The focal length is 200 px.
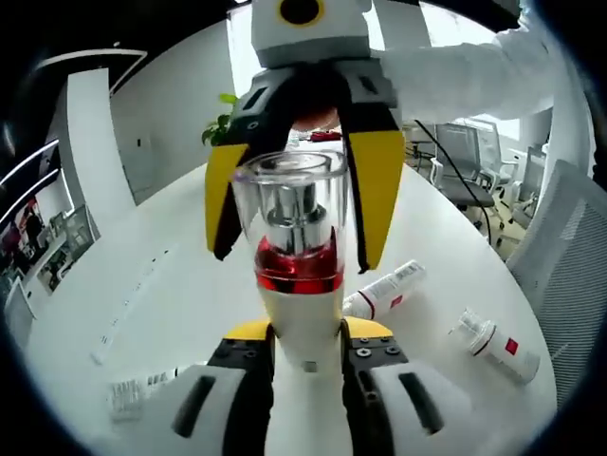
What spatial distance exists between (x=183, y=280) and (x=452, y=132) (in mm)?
1989

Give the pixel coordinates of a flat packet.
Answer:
(137, 391)

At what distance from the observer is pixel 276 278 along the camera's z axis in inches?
2.69

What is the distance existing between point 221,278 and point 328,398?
0.206m

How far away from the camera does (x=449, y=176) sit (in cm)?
138.2

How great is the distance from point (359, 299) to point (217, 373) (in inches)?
5.94

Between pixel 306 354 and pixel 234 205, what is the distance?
8.7 cm

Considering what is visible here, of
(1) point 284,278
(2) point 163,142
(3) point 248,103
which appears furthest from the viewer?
(2) point 163,142

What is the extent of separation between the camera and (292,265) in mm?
64

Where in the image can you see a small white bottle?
(495, 342)

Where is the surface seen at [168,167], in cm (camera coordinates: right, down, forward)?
(-201.8, -87.6, 230.4)

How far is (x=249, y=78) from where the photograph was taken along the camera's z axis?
179.6 centimetres

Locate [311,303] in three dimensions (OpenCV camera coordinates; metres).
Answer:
(0.002, 0.029, 0.073)

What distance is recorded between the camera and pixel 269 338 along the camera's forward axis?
0.301ft

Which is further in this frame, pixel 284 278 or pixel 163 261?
pixel 163 261

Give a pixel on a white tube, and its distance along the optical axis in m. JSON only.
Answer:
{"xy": [384, 290], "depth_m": 0.178}

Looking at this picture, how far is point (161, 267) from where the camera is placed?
0.290 meters

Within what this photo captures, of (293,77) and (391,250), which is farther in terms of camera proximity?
(391,250)

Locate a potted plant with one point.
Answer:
[220, 131]

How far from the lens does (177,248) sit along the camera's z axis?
33.8 centimetres

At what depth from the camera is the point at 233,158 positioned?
79 millimetres

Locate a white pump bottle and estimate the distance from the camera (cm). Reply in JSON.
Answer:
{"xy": [302, 304], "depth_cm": 7.3}

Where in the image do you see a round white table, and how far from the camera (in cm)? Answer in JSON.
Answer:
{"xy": [171, 285], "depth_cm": 24.9}
